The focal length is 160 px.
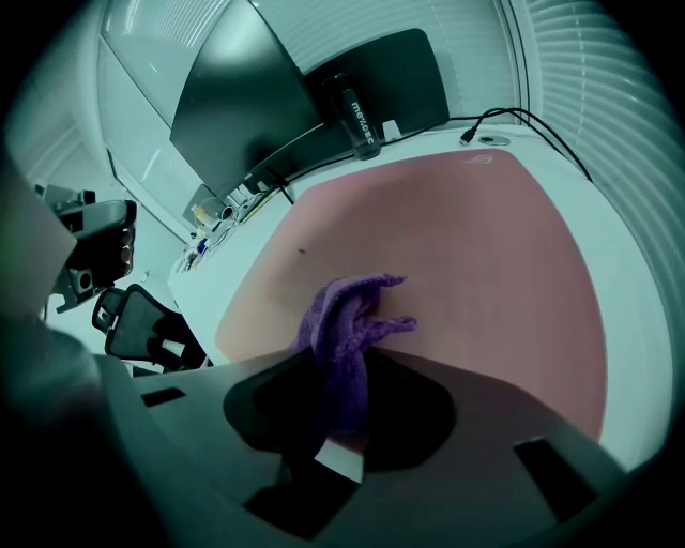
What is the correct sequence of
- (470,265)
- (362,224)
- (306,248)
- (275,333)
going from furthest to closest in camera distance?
1. (306,248)
2. (362,224)
3. (275,333)
4. (470,265)

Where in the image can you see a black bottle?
(354, 112)

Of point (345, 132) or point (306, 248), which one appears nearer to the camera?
point (306, 248)

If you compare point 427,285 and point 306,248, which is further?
point 306,248

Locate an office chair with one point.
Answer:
(145, 328)

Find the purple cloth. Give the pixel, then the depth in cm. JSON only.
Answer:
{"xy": [344, 332], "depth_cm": 8.8}

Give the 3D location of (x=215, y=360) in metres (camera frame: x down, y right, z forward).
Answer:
(0.135, -0.190, 0.185)

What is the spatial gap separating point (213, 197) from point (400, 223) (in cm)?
107.4

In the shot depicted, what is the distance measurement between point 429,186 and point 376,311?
183mm

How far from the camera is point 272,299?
0.20 m

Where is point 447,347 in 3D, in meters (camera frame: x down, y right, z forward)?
(0.053, 0.071, 0.092)

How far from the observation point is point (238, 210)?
598 millimetres

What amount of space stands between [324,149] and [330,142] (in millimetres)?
30

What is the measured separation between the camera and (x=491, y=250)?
111mm

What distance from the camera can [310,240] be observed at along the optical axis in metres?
0.24

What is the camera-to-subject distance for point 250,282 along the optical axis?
252 millimetres

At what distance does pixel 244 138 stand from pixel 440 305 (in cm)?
51.4

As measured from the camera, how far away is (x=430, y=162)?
0.23 metres

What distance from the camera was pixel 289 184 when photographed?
0.53 meters

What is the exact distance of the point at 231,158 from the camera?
1.199ft
